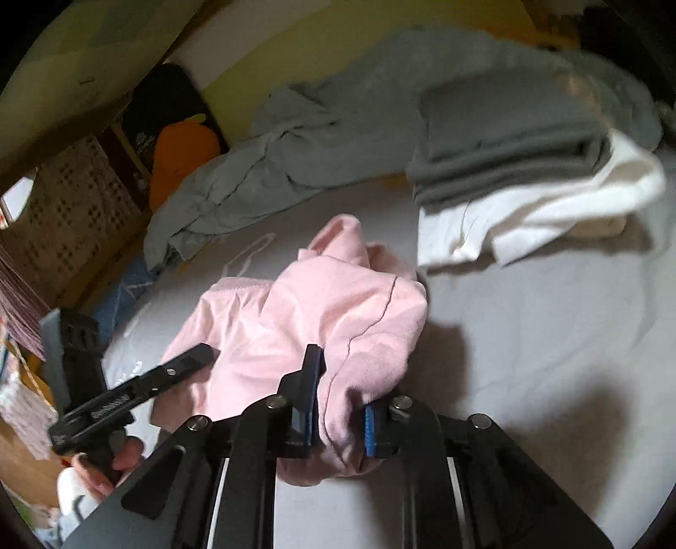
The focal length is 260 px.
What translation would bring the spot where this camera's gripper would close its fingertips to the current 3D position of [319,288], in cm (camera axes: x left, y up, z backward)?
(1.0, 3.5, -0.9)

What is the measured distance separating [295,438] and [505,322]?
0.446 feet

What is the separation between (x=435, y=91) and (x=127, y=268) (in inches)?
40.17

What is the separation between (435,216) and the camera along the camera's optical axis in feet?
0.63

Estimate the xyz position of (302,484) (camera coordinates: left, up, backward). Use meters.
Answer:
(0.014, -0.082, -0.083)

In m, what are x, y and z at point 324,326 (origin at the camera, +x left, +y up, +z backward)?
(0.006, -0.020, -0.126)

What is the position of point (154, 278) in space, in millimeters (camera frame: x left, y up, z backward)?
(650, 24, -757)

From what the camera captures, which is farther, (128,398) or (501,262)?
(501,262)

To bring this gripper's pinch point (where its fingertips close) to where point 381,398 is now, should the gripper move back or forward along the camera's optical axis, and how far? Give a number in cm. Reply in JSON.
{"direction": "back", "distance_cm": 4.4}

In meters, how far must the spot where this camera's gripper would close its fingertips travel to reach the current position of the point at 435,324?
0.07

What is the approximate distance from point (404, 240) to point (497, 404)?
0.18 meters

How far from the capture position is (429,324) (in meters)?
0.17

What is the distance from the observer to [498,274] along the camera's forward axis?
6.31 inches

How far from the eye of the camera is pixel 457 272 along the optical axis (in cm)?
18.2

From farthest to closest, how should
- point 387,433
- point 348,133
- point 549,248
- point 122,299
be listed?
1. point 122,299
2. point 348,133
3. point 549,248
4. point 387,433

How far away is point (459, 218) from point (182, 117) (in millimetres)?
1209

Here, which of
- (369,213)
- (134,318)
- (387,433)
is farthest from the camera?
(134,318)

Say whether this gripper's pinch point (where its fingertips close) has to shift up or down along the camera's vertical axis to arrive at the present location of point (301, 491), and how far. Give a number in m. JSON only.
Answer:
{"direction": "down", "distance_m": 0.084}

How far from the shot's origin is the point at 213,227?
0.67 meters

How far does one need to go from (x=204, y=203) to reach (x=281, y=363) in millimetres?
727

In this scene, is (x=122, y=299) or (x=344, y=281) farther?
(x=122, y=299)

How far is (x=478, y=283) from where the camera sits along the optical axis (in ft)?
0.54

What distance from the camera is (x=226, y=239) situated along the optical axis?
60.4cm

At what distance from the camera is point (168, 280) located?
0.62 meters

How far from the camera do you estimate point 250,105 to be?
82.6 cm

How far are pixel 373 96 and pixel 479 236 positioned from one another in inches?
22.90

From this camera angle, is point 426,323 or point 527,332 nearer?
point 527,332
